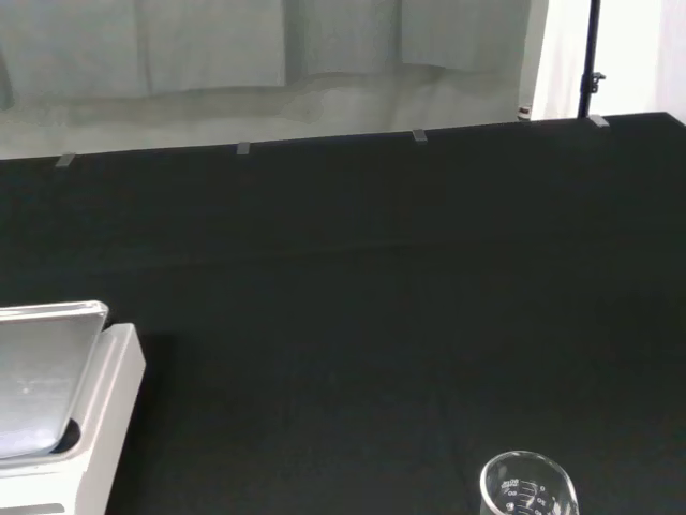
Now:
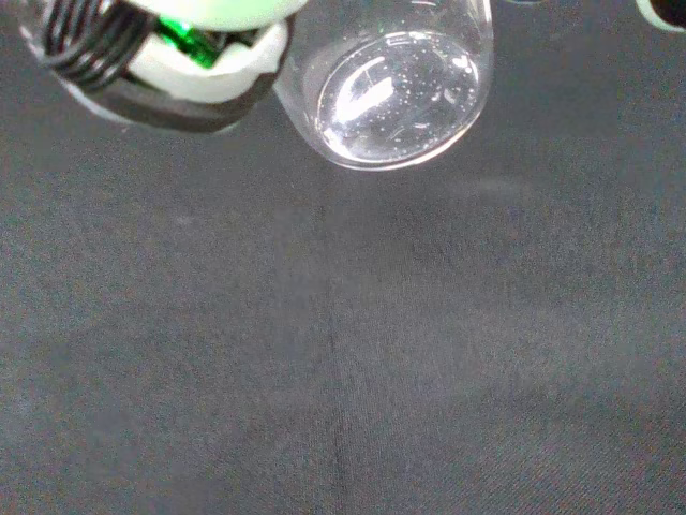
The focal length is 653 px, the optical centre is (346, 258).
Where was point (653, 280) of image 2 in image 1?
out of view
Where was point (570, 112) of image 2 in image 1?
[602, 450]
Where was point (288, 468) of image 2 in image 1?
out of view
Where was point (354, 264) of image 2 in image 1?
out of view
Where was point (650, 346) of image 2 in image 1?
out of view
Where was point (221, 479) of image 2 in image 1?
out of view
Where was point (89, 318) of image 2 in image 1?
out of view
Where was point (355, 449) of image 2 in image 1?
out of view
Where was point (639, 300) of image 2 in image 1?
out of view
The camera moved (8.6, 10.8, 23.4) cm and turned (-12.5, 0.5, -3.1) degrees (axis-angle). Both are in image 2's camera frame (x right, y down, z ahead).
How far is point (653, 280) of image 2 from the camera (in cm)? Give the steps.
In image 1: out of view, so can't triangulate
Depth ≈ 22.3 cm
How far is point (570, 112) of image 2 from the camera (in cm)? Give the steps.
In image 1: (602, 450)
Lens distortion: small
Corrected for the turn = (602, 450) rotated by (12.5, -0.5, 3.1) degrees = (579, 315)
Shift in y = 315 − 112 = 203 px
Pixels from centre = 315 − 258 = 57 px
Depth = (focal length × move down − pixels from centre × move ahead) / shift = (653 × 10.8 − 57 × 23.4) / 203 = (7052.4 − 1333.8) / 203 = 5718.6 / 203 = 28.2 cm
